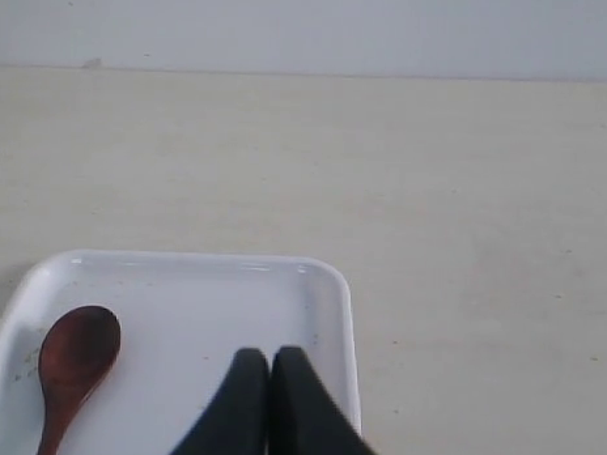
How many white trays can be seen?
One
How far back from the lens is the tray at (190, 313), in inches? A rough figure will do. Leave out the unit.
16
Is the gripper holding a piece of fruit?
No, it isn't.
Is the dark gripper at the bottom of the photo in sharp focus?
No, the dark gripper looks blurry and its edges are soft.
